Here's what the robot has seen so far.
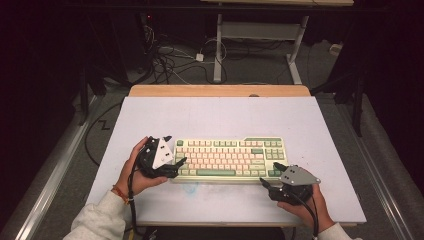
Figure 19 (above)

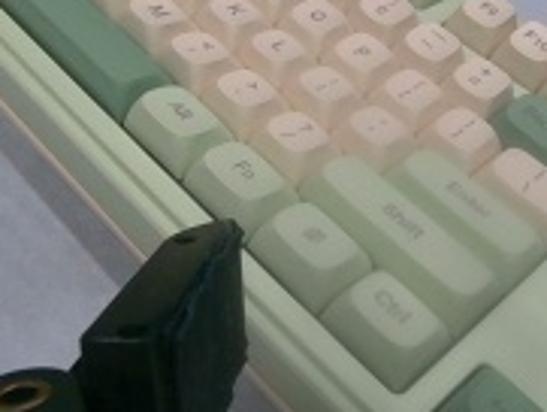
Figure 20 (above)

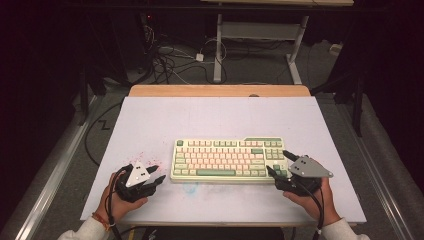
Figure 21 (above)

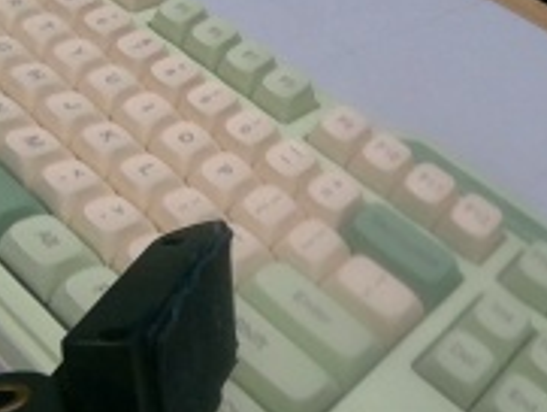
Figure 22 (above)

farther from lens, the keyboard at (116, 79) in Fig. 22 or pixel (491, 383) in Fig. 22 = The keyboard at (116, 79) in Fig. 22.
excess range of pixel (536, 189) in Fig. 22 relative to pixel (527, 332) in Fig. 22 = 0.11 m.
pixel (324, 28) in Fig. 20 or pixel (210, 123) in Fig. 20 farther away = Pixel (324, 28) in Fig. 20.
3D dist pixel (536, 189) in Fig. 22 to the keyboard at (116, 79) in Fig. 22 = 0.18 m.
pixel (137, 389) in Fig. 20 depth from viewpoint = 0.07 m.
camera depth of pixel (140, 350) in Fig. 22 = 0.07 m.
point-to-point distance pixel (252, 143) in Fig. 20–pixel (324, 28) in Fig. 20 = 0.05 m.
